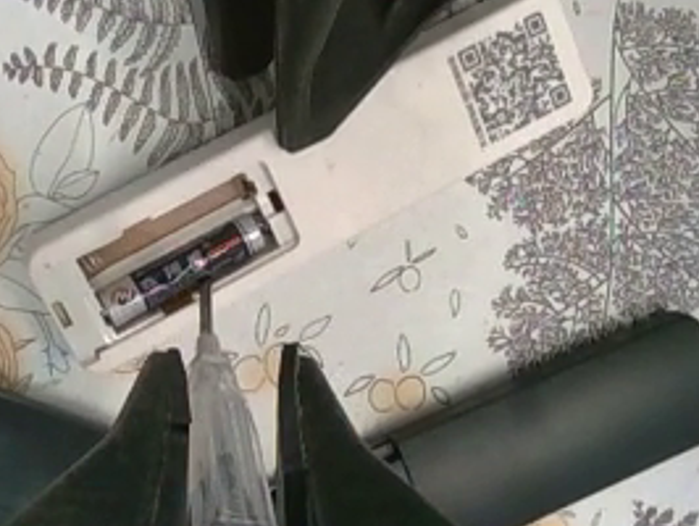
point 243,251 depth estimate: 25.0 cm
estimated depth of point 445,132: 26.2 cm
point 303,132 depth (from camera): 23.6 cm
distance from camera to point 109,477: 9.6 cm
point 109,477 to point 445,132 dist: 18.0 cm
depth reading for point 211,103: 26.4 cm
